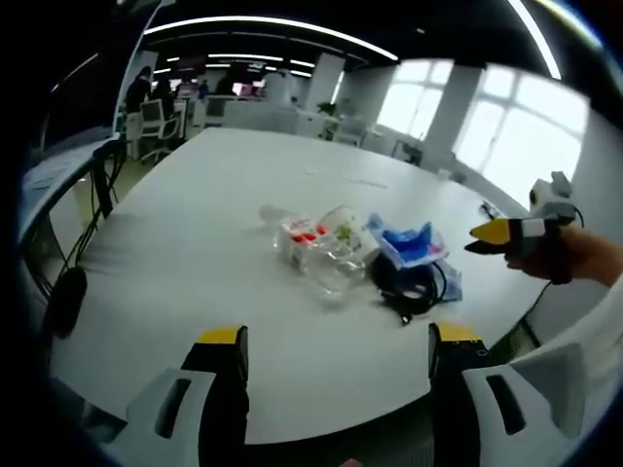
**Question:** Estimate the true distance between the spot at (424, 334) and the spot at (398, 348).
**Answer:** About 5.2 cm.

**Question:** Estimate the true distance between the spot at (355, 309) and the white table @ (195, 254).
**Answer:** About 22.4 cm.

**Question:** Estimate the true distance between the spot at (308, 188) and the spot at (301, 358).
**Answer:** About 39.5 cm.

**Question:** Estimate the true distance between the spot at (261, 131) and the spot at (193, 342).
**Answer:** About 105.1 cm.

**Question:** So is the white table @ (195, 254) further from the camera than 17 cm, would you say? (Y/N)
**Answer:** Y.

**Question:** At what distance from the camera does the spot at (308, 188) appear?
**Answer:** About 48.9 cm.

